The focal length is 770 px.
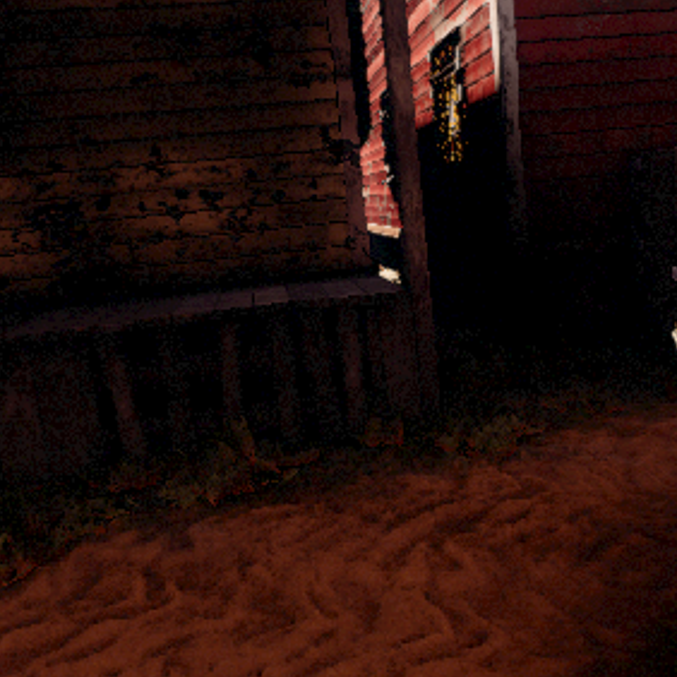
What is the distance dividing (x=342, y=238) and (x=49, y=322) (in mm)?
2669

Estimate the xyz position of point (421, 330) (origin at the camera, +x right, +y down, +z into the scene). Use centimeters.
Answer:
(59, -6, 526)

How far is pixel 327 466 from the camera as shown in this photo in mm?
4872

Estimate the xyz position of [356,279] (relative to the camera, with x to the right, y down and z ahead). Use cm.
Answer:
(16, -47, 603)

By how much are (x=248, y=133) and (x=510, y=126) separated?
7.91 ft

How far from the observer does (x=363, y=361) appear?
5.24 m

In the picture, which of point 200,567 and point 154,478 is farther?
point 154,478

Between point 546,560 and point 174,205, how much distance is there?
4645mm

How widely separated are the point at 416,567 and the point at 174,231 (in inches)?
169

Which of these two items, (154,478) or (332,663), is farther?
(154,478)

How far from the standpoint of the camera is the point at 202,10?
6.52 metres

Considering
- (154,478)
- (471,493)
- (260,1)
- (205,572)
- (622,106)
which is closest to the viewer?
(205,572)

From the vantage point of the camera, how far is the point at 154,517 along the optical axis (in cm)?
440

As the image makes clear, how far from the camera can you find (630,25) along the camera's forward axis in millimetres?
6987

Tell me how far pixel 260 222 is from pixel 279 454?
2552mm

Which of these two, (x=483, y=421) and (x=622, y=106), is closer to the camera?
(x=483, y=421)

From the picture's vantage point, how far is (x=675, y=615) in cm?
283

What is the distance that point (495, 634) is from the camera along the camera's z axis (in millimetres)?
2811

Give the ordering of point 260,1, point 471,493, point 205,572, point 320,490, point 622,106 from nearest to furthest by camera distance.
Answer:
point 205,572 < point 471,493 < point 320,490 < point 260,1 < point 622,106

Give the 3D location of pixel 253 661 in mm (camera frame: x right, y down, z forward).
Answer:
(-298, 1177, 2893)

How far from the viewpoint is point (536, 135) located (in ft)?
23.2

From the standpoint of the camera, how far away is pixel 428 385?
17.5ft

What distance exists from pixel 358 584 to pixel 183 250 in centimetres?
416
